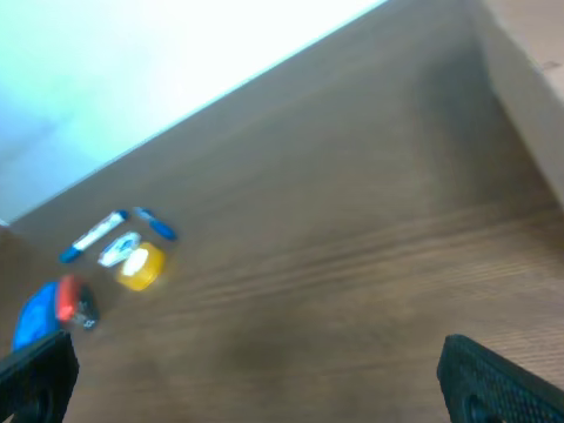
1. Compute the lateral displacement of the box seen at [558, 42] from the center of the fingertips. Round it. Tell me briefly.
About 9 inches right.
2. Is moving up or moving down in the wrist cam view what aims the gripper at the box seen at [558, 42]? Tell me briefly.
Up, in its own frame.
